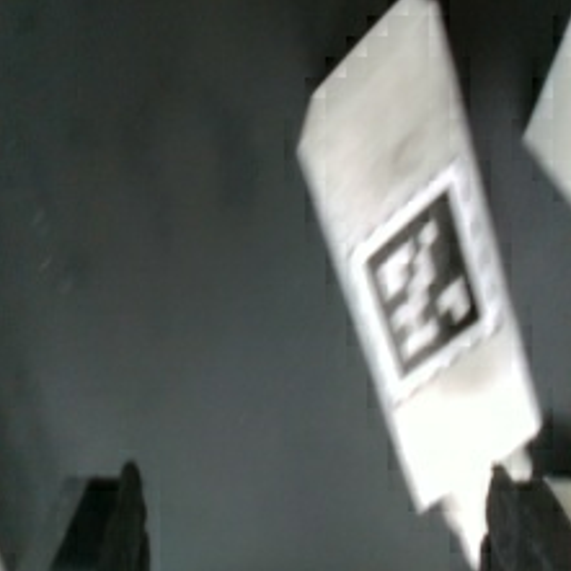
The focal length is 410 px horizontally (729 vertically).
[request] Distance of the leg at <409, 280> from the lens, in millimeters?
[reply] The depth is 89 millimetres.
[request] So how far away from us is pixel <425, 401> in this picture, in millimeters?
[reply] Its depth is about 95 millimetres.
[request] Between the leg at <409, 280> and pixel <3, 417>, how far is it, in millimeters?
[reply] I get 154 millimetres.
